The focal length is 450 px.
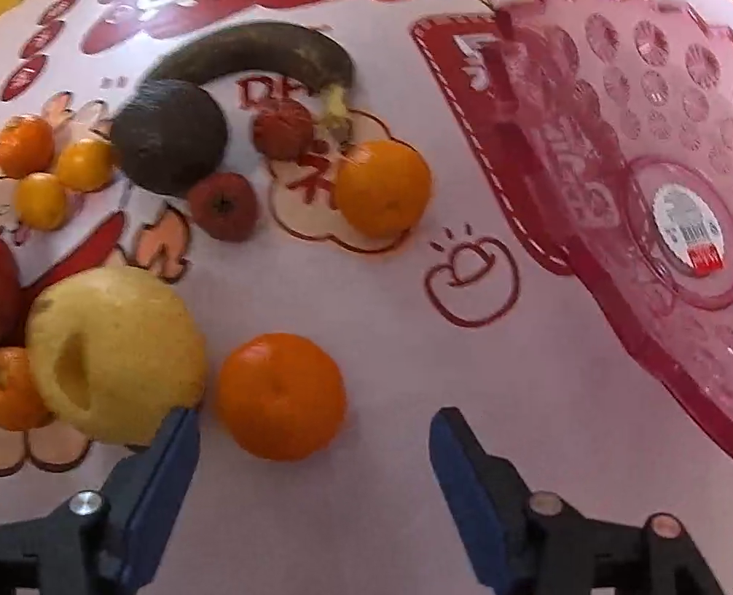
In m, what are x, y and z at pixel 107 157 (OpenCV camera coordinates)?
(-0.137, -0.076, 0.201)

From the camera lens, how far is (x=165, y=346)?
133mm

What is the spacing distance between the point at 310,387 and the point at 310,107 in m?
0.165

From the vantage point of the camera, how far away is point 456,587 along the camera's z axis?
14.3 cm

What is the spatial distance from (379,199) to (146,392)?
11.3 cm

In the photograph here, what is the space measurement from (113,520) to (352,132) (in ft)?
0.683

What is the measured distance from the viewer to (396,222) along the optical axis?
0.182m

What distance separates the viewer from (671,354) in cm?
10.8

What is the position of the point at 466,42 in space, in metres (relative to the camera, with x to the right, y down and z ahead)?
(0.071, -0.168, 0.257)

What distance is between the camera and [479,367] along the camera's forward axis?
0.580 ft

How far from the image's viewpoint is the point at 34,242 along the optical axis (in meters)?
0.204

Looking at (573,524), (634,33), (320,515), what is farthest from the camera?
(634,33)

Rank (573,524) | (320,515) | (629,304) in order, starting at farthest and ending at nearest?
(320,515)
(629,304)
(573,524)

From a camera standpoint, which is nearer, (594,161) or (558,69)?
(558,69)

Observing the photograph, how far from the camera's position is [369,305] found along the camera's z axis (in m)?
0.187

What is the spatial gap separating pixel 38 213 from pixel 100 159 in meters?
0.046

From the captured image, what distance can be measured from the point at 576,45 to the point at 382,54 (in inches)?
4.73

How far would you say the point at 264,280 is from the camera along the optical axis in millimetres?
192

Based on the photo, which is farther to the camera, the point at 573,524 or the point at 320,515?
the point at 320,515

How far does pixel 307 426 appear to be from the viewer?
0.455 ft

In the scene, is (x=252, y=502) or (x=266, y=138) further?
(x=266, y=138)

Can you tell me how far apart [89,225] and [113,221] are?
0.016 meters

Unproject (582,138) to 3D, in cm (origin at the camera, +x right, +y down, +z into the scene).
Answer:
(12.1, -8.6, 21.5)
